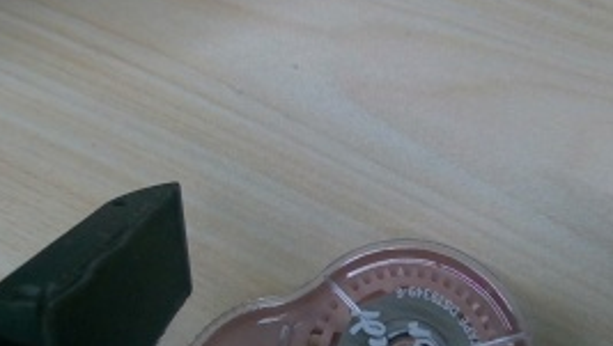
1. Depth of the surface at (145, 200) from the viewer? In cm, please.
8 cm
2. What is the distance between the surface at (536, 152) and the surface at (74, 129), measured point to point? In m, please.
0.12 m
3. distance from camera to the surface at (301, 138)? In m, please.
0.13 m
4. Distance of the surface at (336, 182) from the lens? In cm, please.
13 cm
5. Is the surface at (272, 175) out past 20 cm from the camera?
no
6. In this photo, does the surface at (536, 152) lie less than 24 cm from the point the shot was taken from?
yes
